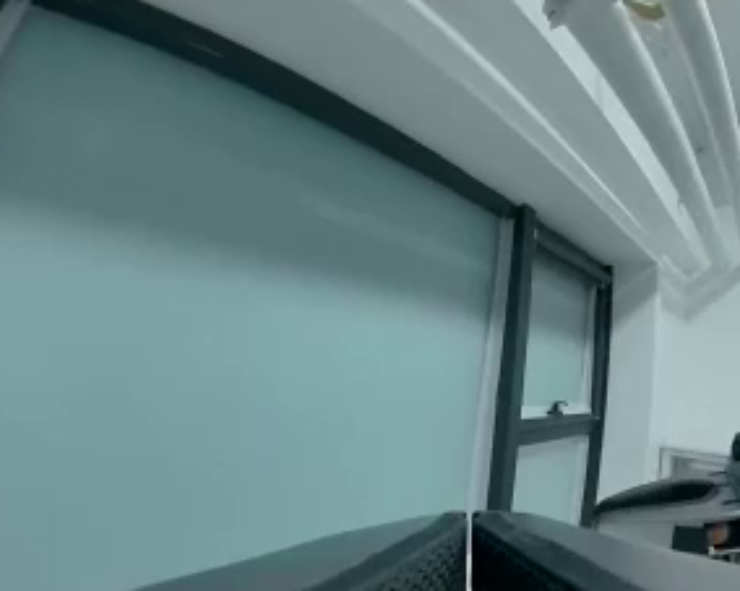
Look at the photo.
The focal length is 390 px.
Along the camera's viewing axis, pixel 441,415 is 51.0 in out.
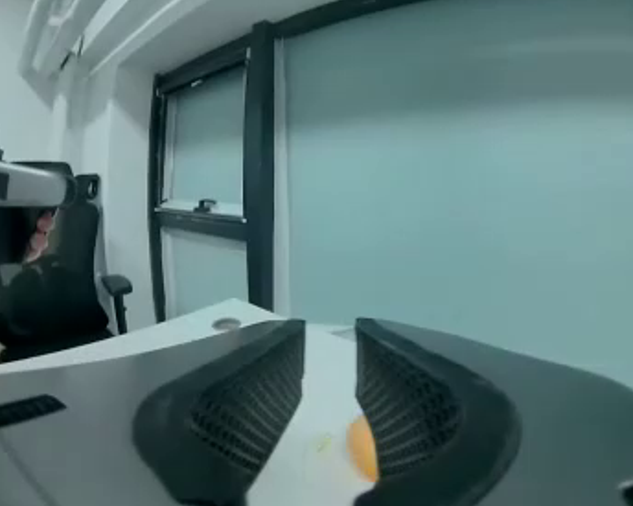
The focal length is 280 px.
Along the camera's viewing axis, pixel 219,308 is 29.6 in out.
